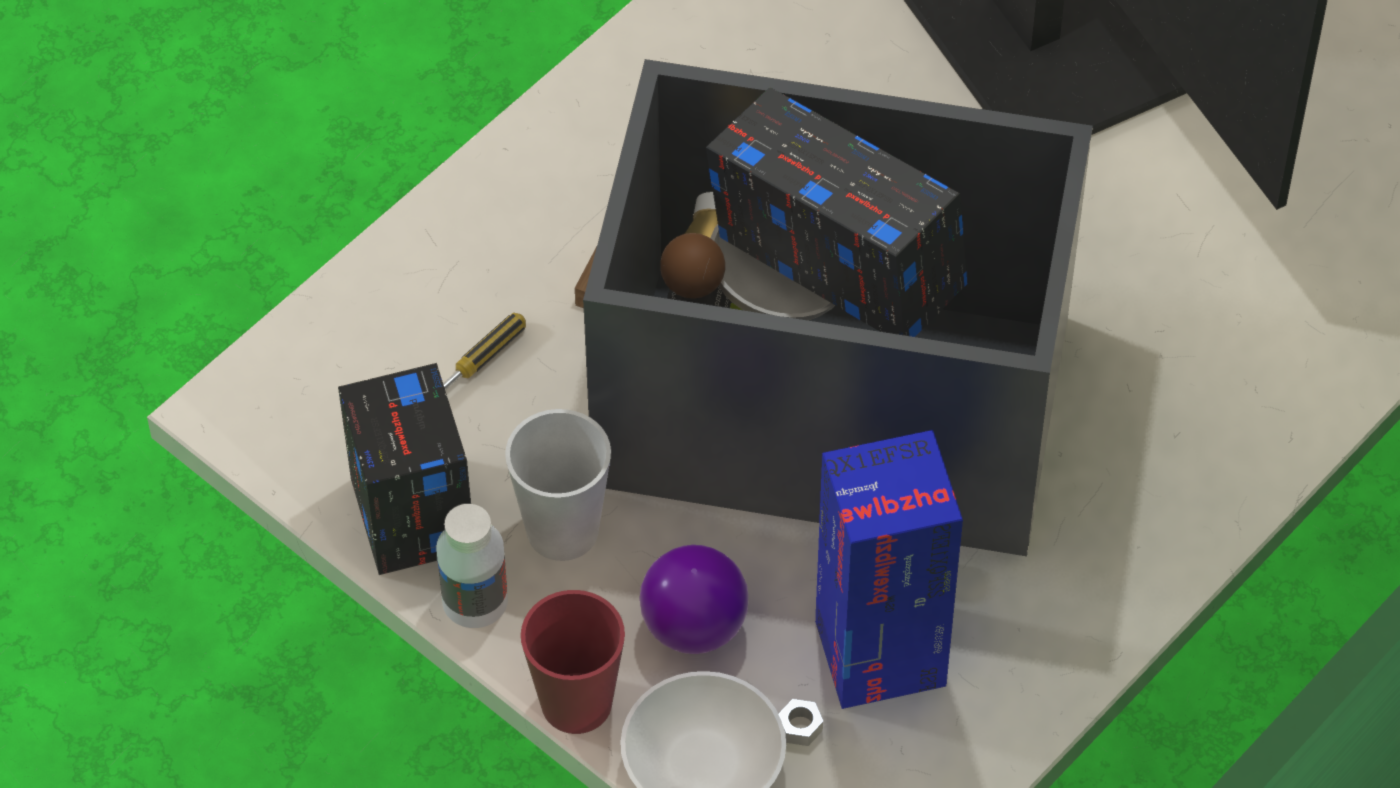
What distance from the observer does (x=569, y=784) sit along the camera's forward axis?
11.207 ft

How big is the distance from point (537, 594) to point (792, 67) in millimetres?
485

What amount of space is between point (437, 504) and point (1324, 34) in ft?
2.571

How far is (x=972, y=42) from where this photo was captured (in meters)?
2.910

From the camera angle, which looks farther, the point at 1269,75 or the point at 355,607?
the point at 355,607

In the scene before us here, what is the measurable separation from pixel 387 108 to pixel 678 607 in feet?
4.426

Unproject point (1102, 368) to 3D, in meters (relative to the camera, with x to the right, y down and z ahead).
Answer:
(0.280, -0.018, 2.760)

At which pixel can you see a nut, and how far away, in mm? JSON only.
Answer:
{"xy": [805, 712], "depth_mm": 2599}

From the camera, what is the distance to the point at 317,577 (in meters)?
3.533

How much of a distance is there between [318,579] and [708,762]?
39.93 inches

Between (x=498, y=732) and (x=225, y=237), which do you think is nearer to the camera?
(x=498, y=732)

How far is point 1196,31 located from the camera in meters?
2.693

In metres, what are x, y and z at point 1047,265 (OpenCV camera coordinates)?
(0.238, -0.088, 2.718)

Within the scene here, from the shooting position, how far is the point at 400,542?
8.663 ft

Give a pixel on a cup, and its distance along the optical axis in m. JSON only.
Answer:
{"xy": [574, 657], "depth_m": 2.606}

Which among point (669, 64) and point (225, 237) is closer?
point (669, 64)

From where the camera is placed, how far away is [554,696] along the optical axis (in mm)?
2550

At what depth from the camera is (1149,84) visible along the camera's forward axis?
2888 millimetres

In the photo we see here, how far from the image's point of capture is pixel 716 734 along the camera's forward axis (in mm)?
2593
